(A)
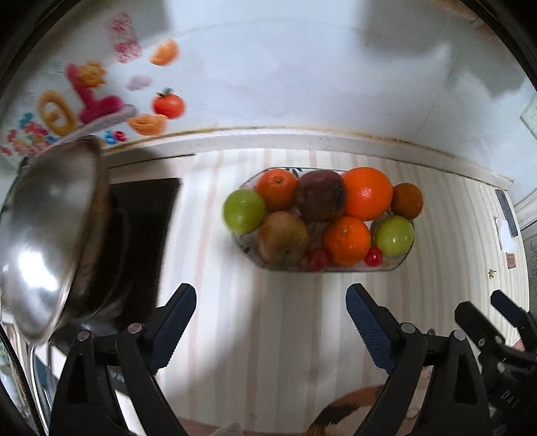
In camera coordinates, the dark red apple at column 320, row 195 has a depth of 0.23 meters.
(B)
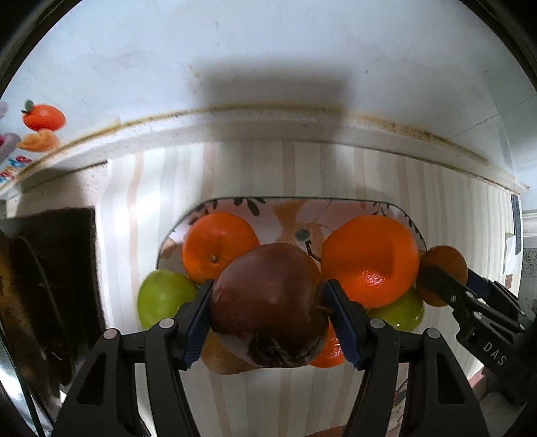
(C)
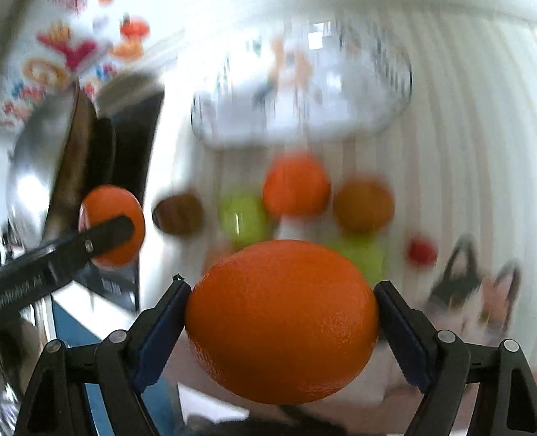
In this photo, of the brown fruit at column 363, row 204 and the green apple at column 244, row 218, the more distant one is the green apple.
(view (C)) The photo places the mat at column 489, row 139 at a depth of 0.18 meters.
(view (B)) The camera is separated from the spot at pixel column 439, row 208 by 0.21 meters.
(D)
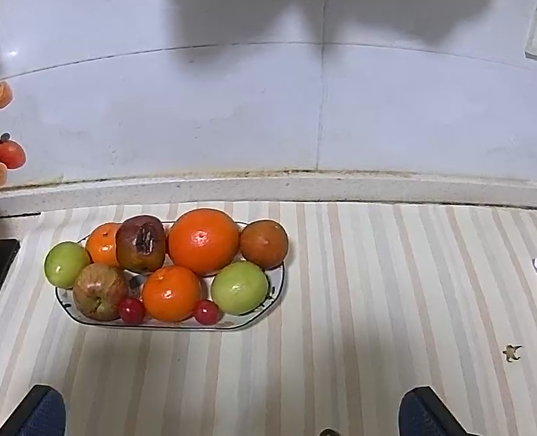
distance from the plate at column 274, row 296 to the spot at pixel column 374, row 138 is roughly 0.25 meters
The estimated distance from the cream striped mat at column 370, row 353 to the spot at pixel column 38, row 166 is 0.52 meters.
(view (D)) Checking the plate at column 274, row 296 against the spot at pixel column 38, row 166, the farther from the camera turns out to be the spot at pixel column 38, row 166.
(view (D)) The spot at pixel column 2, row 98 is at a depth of 0.46 meters.
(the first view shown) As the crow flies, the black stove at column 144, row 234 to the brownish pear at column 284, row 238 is 0.24 meters.
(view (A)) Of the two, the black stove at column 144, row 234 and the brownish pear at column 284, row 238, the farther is the black stove.
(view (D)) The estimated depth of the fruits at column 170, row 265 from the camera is 0.46 meters.
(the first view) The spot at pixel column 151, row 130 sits 0.32 meters from the camera.
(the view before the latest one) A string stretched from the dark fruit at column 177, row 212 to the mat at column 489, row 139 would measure 0.35 meters.
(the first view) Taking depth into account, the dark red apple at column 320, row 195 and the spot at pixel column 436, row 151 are 0.34 meters apart.
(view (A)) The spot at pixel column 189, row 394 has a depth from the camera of 0.22 meters.
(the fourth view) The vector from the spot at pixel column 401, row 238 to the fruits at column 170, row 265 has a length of 0.31 meters.
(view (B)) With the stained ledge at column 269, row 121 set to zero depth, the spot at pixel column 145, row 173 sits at 0.03 meters.
